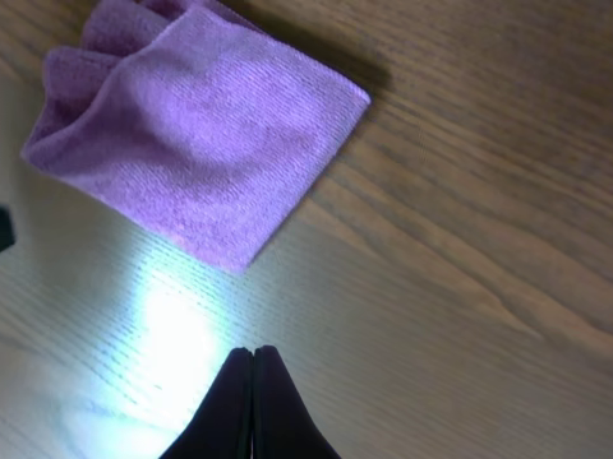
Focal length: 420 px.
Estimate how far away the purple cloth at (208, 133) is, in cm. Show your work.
Physical size ~ 15.7 cm
Edge pixels: (63, 47), (305, 191)
Size in the image = sqrt((305 - 63)**2 + (191 - 47)**2) = 282 px
Distance from the camera = focal length * physical size / size in the image = 420 * 15.7 / 282 = 23.4 cm
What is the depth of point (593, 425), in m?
0.241
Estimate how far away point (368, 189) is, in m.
0.249
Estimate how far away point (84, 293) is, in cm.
29.7
